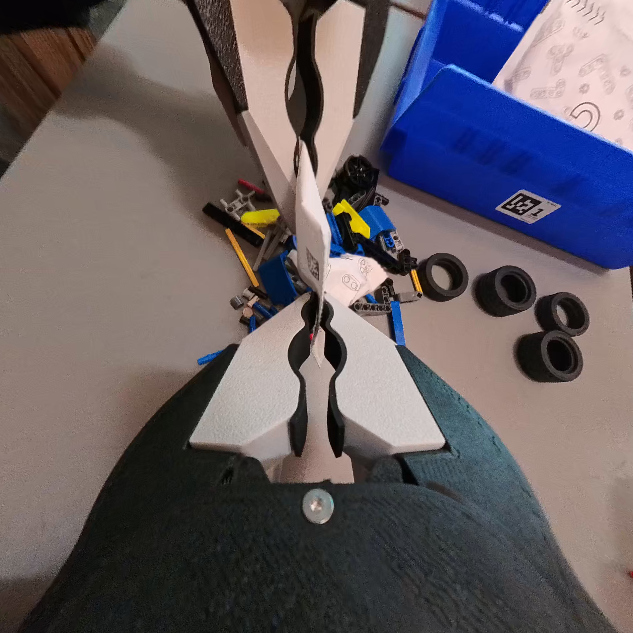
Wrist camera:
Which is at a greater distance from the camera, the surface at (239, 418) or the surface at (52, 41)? The surface at (52, 41).
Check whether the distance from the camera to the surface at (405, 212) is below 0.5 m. Yes.
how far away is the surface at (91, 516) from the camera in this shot 0.052 m or so.
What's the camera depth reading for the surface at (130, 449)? The depth is 0.063 m.
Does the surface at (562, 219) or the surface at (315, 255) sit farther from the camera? My answer is the surface at (562, 219).
